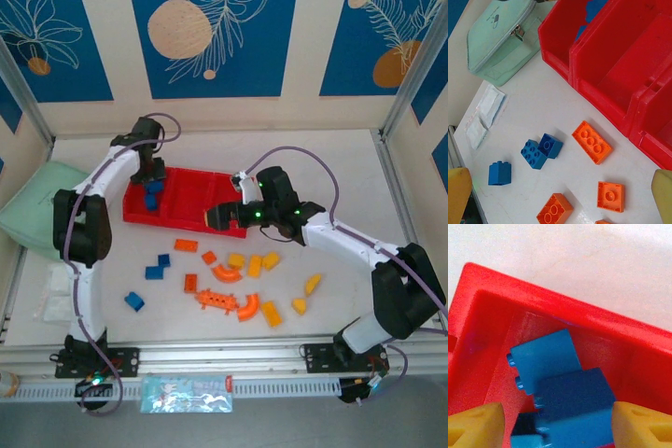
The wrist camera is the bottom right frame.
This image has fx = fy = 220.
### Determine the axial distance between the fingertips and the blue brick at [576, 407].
1.8 centimeters.

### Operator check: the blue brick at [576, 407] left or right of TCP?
Right.

